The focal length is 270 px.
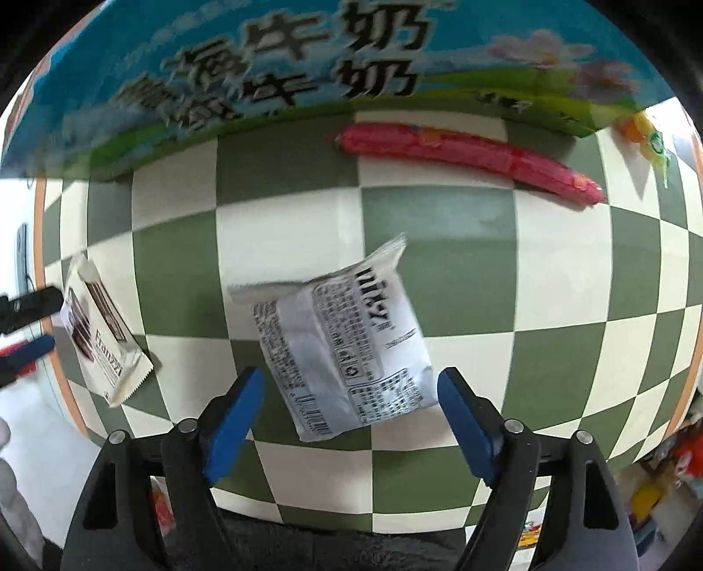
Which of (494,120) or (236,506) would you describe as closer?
(494,120)

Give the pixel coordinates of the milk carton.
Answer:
[308,66]

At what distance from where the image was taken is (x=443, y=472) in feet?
0.429

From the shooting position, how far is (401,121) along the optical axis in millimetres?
98

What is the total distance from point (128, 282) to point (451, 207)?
19.2cm

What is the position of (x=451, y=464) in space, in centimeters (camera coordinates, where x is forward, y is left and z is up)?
(12.9, -5.9, -10.2)

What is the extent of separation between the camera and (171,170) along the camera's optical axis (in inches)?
4.36

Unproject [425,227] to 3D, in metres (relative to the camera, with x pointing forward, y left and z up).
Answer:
(0.106, -0.030, 0.028)

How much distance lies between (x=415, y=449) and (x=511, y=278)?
0.103m

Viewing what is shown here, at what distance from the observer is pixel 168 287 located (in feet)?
0.411

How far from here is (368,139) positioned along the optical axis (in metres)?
0.097

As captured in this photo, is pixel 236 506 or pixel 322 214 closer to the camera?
pixel 322 214

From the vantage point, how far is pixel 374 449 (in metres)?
0.132

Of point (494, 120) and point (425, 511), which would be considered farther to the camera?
point (425, 511)

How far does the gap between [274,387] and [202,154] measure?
0.127 metres

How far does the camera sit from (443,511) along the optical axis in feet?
0.459

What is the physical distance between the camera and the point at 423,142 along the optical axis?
9.5cm

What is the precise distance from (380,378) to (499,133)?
0.127 m
